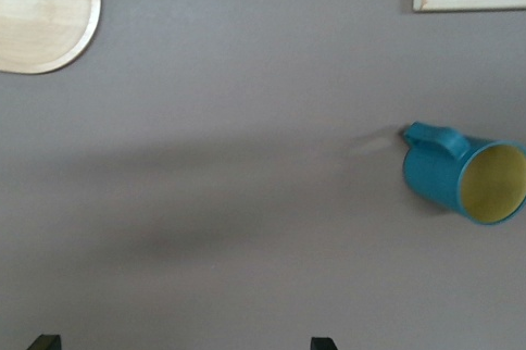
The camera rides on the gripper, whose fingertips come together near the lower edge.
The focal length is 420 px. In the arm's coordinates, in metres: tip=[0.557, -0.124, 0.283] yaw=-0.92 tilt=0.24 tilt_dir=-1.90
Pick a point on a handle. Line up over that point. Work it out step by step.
Handle: at (446, 138)
Spot straight below the gripper: (166, 169)
Error right in the image: about 0.258 m
Error up in the image: about 0.035 m
Image right, in the arm's axes = (cos(yaw), sin(yaw)) = (cos(-0.92), sin(-0.92)) = (0.606, -0.796)
Image up, in the arm's axes = (-sin(yaw), cos(yaw)) = (0.796, 0.606)
Move = error right * image right + error up * image up = 0.258 * (0.606, -0.796) + 0.035 * (0.796, 0.606) = (0.184, -0.184) m
Goal = tip + move = (0.557, -0.124) + (0.184, -0.184) = (0.741, -0.308) m
Distance to move = sqrt(0.184^2 + (-0.184)^2) = 0.260 m
Lined up already (within 0.02 m)? 0.260 >= 0.02, so no
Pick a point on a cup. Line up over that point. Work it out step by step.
Cup: at (479, 178)
Spot straight below the gripper: (166, 169)
Error right in the image: about 0.327 m
Error up in the image: about -0.016 m
Image right, in the arm's axes = (cos(yaw), sin(yaw)) = (cos(-0.92), sin(-0.92)) = (0.606, -0.796)
Image up, in the arm's axes = (-sin(yaw), cos(yaw)) = (0.796, 0.606)
Move = error right * image right + error up * image up = 0.327 * (0.606, -0.796) + (-0.016) * (0.796, 0.606) = (0.185, -0.270) m
Goal = tip + move = (0.557, -0.124) + (0.185, -0.270) = (0.742, -0.394) m
Distance to move = sqrt(0.185^2 + (-0.270)^2) = 0.327 m
Lined up already (within 0.02 m)? 0.327 >= 0.02, so no
